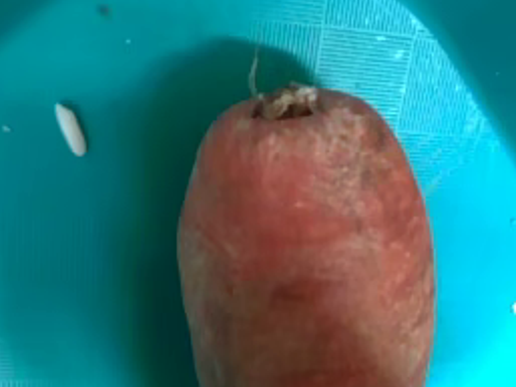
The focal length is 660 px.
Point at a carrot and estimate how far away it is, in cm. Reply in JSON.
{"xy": [306, 249], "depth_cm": 7.0}
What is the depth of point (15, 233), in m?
0.083
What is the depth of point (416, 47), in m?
0.088
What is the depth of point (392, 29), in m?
0.087
